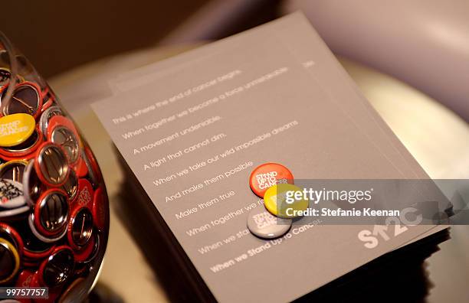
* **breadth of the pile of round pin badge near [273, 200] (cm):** 3
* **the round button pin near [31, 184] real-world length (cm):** 2
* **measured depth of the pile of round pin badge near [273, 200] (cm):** 51
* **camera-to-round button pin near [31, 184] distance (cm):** 45
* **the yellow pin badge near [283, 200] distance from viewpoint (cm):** 51
